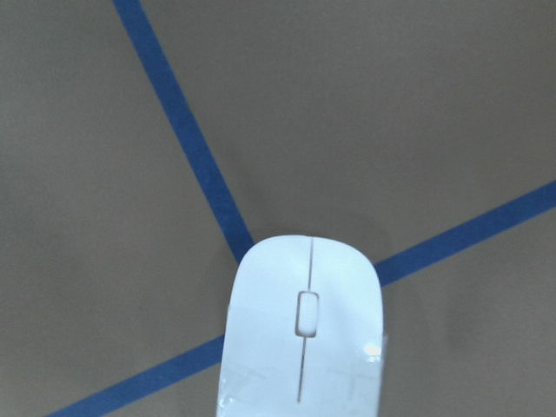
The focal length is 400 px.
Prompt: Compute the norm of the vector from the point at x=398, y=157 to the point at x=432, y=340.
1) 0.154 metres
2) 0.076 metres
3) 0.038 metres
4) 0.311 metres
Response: 2)

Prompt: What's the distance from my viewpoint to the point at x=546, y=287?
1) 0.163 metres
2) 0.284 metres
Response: 1)

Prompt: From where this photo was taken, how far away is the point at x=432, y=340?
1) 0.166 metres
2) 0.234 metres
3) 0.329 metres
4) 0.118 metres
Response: 1)

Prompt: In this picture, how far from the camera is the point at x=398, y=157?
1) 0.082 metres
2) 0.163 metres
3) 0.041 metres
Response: 2)

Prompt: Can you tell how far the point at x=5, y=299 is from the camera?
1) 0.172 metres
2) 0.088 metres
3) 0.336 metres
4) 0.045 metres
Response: 1)

